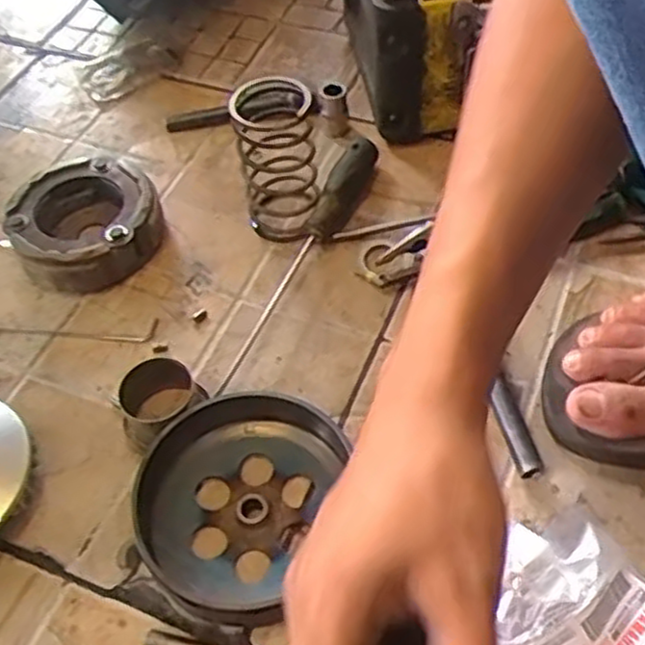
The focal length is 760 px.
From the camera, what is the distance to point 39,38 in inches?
27.91

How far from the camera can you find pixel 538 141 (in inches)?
12.54

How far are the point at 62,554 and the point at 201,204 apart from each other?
0.889 feet

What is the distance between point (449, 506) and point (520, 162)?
147mm

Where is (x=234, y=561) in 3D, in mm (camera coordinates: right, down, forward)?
(-47, 127, 406)

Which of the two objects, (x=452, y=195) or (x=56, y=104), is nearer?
(x=452, y=195)

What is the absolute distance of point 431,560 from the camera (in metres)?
0.253

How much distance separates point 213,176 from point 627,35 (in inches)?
16.58

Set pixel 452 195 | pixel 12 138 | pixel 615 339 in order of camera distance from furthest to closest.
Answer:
pixel 12 138
pixel 615 339
pixel 452 195

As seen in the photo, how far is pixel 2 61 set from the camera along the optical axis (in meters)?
0.679

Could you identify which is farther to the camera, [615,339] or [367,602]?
[615,339]

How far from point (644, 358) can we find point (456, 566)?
0.749 feet

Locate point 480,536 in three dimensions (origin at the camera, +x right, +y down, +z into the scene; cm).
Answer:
(5.4, 7.3, 25.8)

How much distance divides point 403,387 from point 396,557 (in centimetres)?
6.5

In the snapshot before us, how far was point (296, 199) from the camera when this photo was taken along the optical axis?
1.836ft

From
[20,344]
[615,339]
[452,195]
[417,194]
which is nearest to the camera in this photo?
[452,195]

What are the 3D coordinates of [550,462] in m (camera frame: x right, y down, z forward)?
(0.128, 0.079, 0.427)

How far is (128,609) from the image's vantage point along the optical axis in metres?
0.394

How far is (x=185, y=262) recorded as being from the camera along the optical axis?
0.539 m

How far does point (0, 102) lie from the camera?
25.67 inches

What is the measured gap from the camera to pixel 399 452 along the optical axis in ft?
0.896

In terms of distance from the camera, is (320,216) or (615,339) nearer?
(615,339)

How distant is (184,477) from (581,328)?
0.818ft
